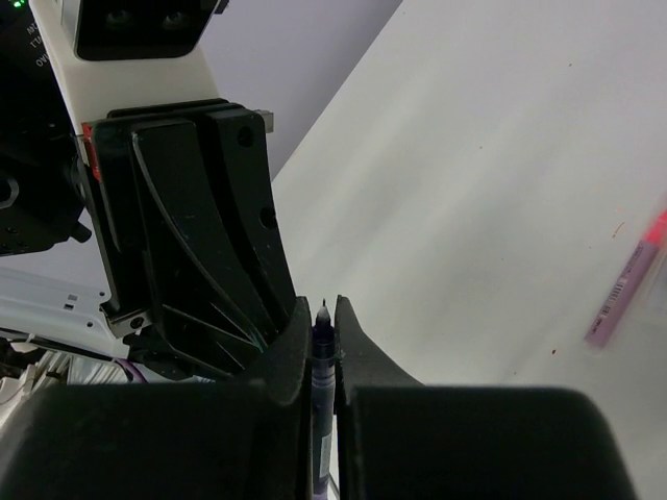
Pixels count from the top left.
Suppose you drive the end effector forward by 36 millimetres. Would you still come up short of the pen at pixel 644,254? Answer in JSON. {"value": true}
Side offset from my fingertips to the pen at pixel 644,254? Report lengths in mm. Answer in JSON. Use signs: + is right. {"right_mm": 204}
